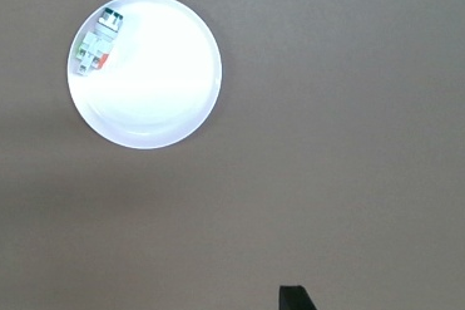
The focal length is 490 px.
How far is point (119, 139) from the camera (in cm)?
59.5
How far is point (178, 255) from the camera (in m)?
0.626
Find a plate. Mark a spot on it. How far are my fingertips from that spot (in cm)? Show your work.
Where the fingertips would meet: at (136, 296), depth: about 16.4 cm
Plate: at (153, 93), depth: about 59.5 cm
Forward = object depth - fingertip depth = 59.5 - 16.4 = 43.1 cm
Right of the fingertips: about -0.7 cm
Down from the fingertips: about -9.2 cm
Distance = sqrt(forward^2 + right^2 + down^2) = sqrt(43.1^2 + (-0.7)^2 + (-9.2)^2) = 44.1 cm
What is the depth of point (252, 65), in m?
0.591
